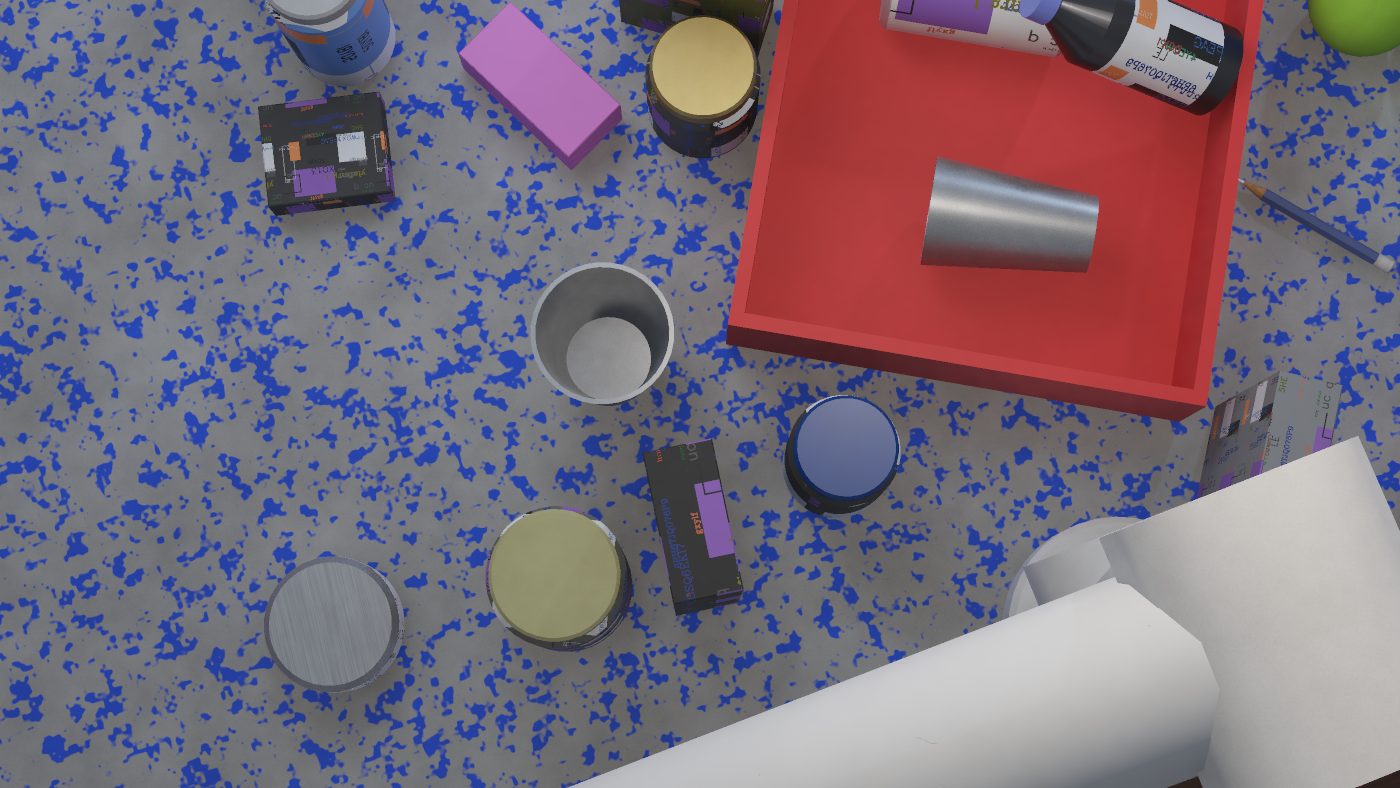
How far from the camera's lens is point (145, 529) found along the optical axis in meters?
1.390

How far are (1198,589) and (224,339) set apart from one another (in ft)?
2.599

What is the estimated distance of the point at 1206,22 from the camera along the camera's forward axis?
134.6 cm

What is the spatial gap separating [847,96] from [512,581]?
411 millimetres

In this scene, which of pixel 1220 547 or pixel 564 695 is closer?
pixel 1220 547

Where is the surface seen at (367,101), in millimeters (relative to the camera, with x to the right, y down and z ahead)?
(-217, -191, 1401)

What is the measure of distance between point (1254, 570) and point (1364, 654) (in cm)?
4.9

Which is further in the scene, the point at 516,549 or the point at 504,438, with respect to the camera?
the point at 504,438

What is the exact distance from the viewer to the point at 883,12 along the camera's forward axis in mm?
1390

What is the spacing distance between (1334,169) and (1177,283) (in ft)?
0.434

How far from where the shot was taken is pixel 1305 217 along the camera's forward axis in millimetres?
1412

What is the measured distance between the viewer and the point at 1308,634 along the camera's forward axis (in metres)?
0.785

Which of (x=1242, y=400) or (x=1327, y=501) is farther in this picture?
(x=1242, y=400)

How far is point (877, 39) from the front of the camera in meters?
1.434

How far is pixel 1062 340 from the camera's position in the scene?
55.34 inches

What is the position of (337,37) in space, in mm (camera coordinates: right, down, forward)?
(-224, -220, 1327)

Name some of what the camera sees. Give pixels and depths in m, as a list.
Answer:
- block (540, 86): 1.393 m

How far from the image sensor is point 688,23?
4.396ft
